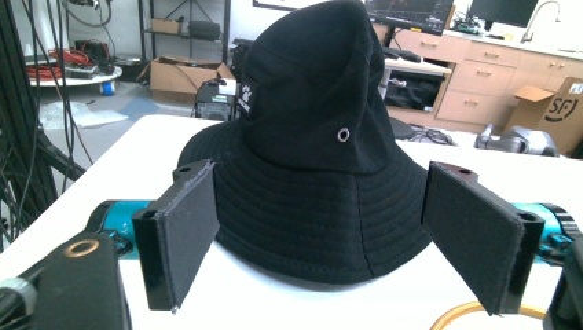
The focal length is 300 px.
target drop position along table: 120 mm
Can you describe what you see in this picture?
A black bucket hat sits on a white table between my gripper's dark fingers, with shelves, cardboard boxes, drawers and monitors in the room behind it.
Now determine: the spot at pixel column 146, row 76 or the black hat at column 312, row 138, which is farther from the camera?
The spot at pixel column 146, row 76.
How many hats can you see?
One
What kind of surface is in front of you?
A white tabletop
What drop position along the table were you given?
The drop position I was given is 120 mm along the table.
